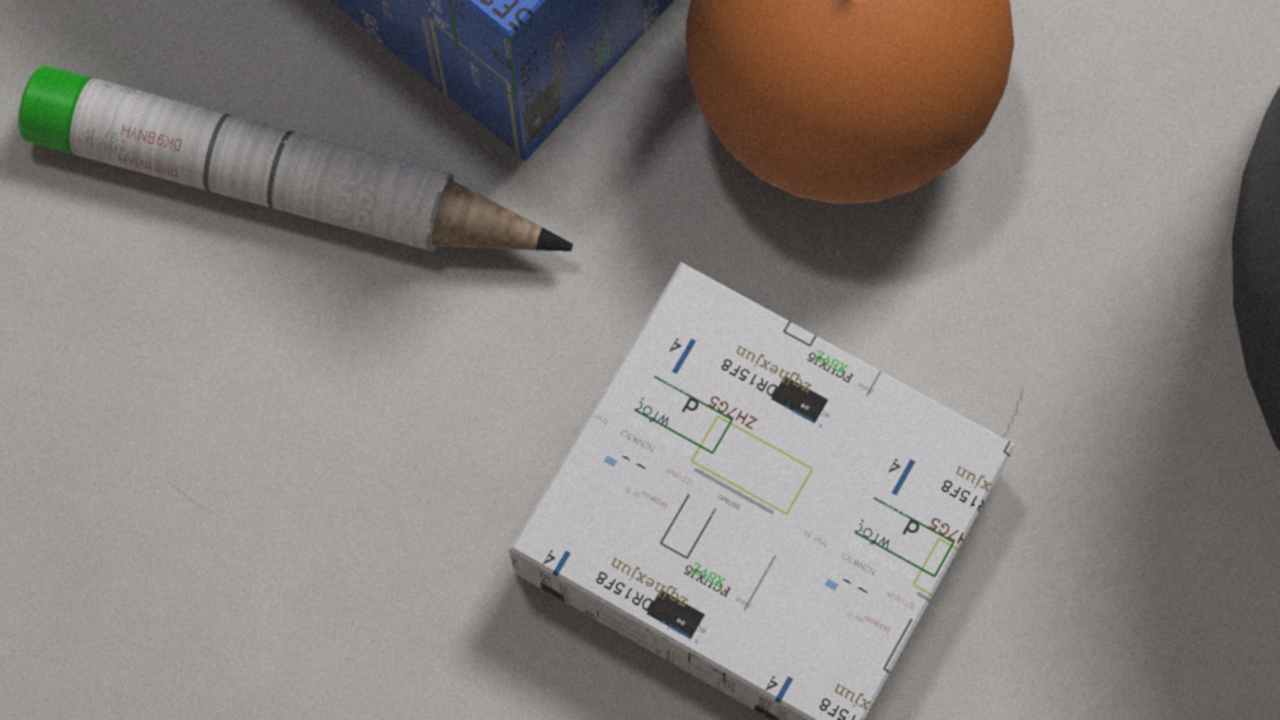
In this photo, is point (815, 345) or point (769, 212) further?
point (769, 212)

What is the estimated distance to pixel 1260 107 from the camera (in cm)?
65.9

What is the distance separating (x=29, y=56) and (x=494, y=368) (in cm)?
13.9

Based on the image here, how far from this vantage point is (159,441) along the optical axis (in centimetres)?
63.8

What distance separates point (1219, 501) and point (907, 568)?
0.084 metres

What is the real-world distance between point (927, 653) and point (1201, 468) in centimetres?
7.8

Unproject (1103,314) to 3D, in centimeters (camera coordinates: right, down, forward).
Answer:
(11.0, -1.1, 64.6)

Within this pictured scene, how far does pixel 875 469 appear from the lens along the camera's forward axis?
60.6 cm

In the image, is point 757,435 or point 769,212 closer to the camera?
point 757,435

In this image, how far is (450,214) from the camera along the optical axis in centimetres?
63.5

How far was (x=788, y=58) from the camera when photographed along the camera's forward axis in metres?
0.595

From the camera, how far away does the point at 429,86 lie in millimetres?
661

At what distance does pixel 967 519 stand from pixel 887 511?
0.018m

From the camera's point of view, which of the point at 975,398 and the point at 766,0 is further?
the point at 975,398

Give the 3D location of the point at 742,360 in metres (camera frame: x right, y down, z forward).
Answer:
(0.023, 0.000, 0.613)

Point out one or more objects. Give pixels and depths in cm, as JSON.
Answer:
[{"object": "box", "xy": [759, 505], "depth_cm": 60.4}]

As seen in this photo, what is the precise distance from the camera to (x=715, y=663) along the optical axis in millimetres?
594

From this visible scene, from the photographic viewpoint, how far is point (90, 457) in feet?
2.090
